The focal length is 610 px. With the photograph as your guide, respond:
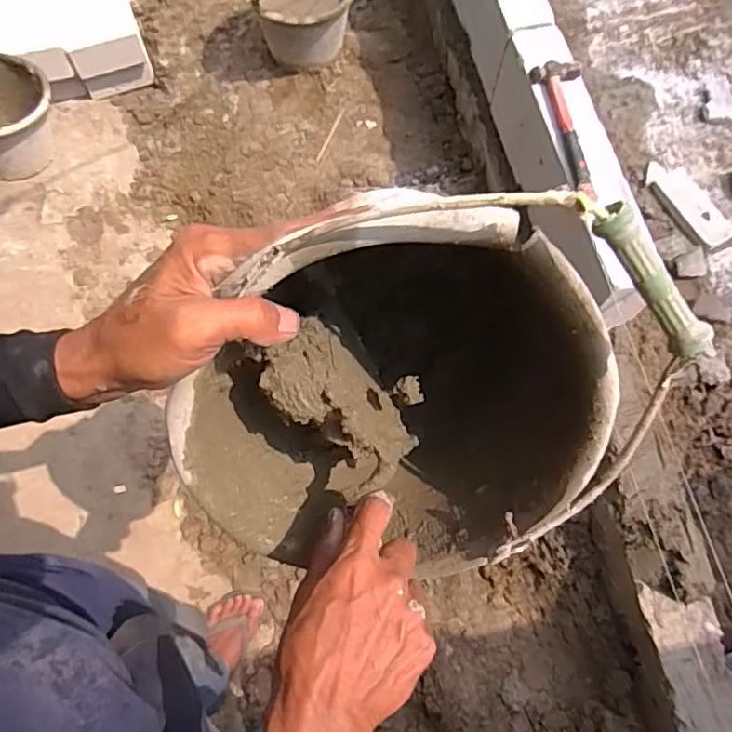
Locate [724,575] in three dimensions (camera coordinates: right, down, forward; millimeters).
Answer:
(678, 398, 1150)

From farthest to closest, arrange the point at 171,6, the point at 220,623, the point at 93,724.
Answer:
the point at 171,6 > the point at 220,623 > the point at 93,724

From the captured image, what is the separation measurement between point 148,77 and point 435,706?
1.671 meters

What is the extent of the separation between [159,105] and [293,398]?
4.989 feet

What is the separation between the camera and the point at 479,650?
44.82 inches

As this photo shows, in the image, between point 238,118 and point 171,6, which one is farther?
point 171,6

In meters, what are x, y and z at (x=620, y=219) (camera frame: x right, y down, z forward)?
(0.104, -0.059, 0.251)

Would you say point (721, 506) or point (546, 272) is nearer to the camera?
point (546, 272)

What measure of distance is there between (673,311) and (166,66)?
67.99 inches

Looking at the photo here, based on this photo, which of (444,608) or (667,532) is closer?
(667,532)

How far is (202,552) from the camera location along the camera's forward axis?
50.71 inches

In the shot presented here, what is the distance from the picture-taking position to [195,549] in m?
1.289

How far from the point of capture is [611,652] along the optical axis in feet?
3.383

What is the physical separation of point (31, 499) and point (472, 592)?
931mm

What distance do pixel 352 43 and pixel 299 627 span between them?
62.33 inches

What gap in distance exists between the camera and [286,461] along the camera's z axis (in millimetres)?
496

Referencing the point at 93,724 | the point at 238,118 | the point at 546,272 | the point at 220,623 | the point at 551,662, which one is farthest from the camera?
the point at 238,118

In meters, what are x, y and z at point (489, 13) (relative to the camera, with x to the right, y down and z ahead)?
(0.248, -0.709, 1.248)

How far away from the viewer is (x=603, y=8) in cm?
141.5

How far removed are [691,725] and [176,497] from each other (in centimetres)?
103.1

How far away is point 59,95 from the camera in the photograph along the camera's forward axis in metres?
1.597

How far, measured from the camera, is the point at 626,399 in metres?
1.078

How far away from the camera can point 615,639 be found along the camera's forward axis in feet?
3.383
